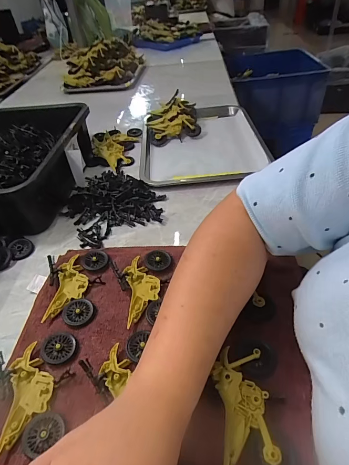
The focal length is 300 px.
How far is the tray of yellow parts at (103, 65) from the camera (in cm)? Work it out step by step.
Edge pixels: (67, 67), (144, 61)
Physical size ≈ 29.3 cm
Size in pixels = √((144 − 67)² + (67 − 61)²) = 77 px
Depth = focal length × physical size ÷ size in pixels = 300 × 29.3 ÷ 77 = 114.2 cm
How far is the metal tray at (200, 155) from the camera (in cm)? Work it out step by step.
Edge pixels: (139, 168), (272, 156)
Physical size ≈ 30.7 cm
Size in pixels = √((272 − 139)² + (168 − 156)²) = 134 px
Depth = focal length × physical size ÷ size in pixels = 300 × 30.7 ÷ 134 = 68.7 cm
